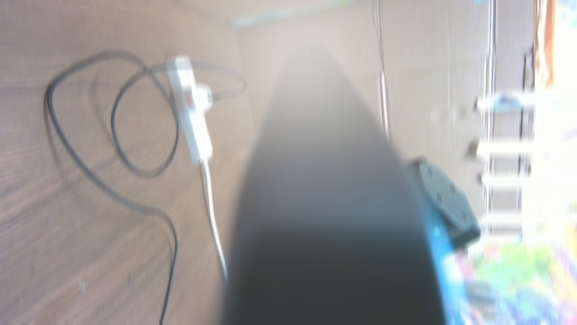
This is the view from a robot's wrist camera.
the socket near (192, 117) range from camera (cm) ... 58
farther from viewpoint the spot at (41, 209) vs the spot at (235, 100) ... spot at (235, 100)
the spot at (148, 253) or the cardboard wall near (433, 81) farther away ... cardboard wall near (433, 81)
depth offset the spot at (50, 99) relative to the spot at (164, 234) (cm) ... -17
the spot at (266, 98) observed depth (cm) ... 100
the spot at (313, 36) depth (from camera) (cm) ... 91
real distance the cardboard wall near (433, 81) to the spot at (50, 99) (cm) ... 91
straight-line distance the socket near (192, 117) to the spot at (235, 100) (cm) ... 31
